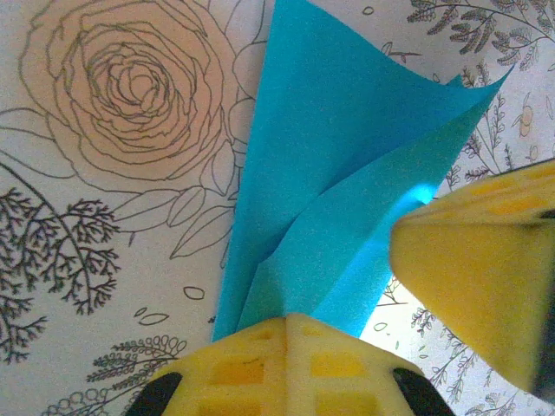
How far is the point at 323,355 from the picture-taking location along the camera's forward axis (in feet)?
0.235

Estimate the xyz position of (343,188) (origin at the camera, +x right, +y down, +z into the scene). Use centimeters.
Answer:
(1.8, -0.6, 9.4)

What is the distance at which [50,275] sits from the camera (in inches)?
2.51

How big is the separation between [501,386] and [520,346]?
0.514ft

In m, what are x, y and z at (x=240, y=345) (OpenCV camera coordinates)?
(-0.009, 0.030, 0.075)

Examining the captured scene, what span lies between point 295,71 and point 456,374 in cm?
15.1

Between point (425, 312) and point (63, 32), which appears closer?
point (63, 32)

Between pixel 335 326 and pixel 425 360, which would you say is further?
pixel 425 360

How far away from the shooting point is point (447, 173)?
0.125 m

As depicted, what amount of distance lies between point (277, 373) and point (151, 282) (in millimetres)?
33

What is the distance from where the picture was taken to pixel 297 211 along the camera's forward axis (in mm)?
88

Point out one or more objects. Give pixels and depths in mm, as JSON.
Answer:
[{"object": "paper", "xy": [325, 156], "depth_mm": 90}]

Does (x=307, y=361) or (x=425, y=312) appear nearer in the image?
(x=307, y=361)

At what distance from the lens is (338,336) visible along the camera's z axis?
0.252ft

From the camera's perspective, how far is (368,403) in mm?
59

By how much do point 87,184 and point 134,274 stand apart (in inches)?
0.83

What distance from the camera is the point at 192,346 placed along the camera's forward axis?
8.1cm

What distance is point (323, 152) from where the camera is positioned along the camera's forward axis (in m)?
0.089
